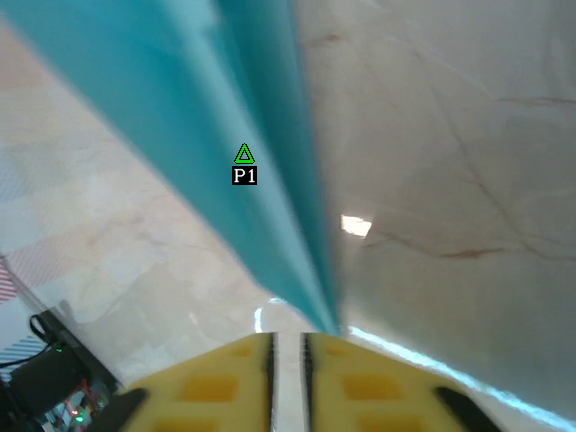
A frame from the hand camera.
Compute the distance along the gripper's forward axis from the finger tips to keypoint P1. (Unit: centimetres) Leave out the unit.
3.2
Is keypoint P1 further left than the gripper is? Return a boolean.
True
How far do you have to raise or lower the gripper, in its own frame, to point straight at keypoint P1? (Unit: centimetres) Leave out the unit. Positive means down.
-4.4
